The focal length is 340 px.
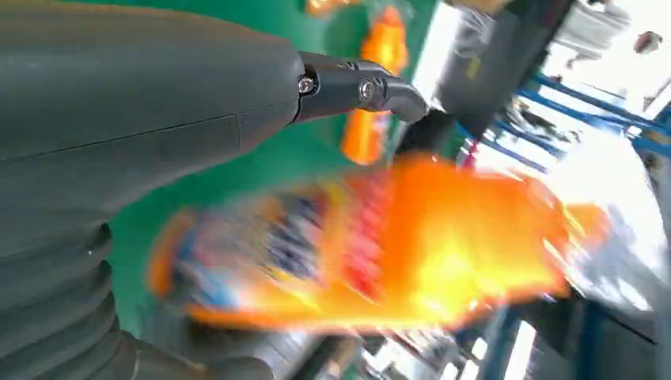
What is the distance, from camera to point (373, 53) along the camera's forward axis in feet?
1.66

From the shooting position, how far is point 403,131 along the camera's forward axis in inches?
37.59
